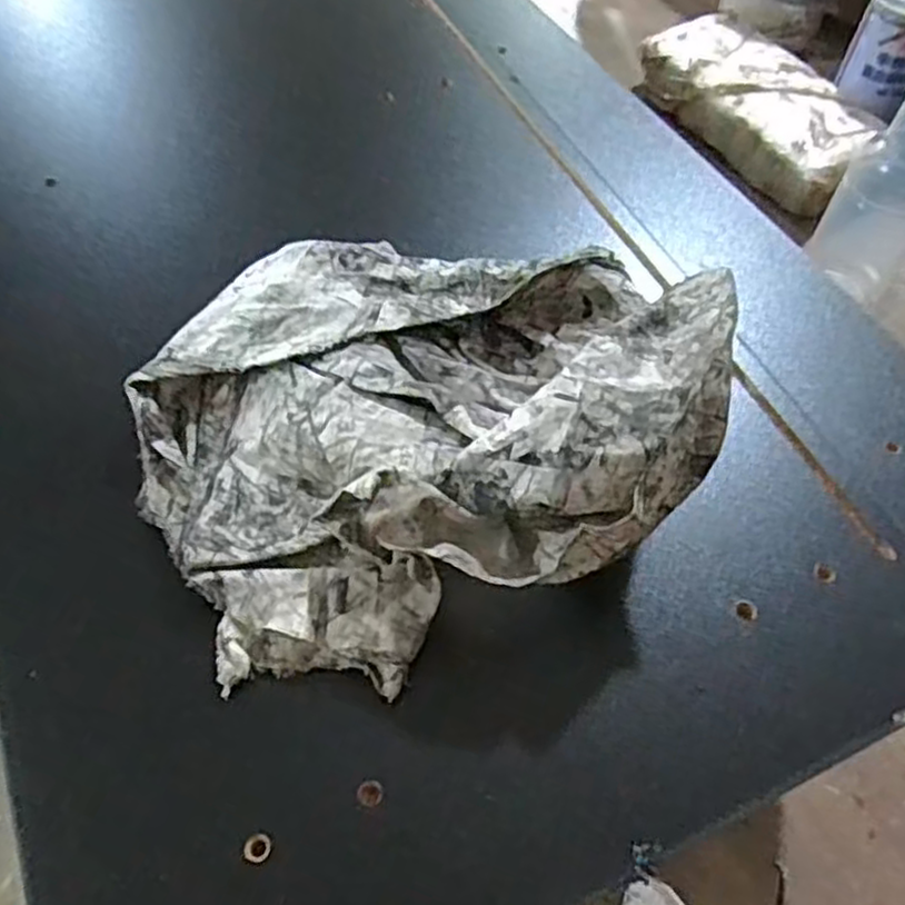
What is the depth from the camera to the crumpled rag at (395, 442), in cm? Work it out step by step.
Edge pixels: (129, 408), (729, 408)
Real span across the line of sight ≈ 19.4 cm
Apparent span = 729 − 129 = 600 px
Focal length ≈ 810 px
Distance = focal length × real span / apparent span = 810 × 19.4 / 600 = 26.2 cm
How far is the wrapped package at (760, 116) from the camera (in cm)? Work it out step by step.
Edge pixels: (648, 36), (840, 181)
Real span across the line of sight ≈ 21.8 cm
Apparent span = √((840 − 648)² + (181 − 36)²) = 241 px
Distance = focal length × real span / apparent span = 810 × 21.8 / 241 = 73.3 cm
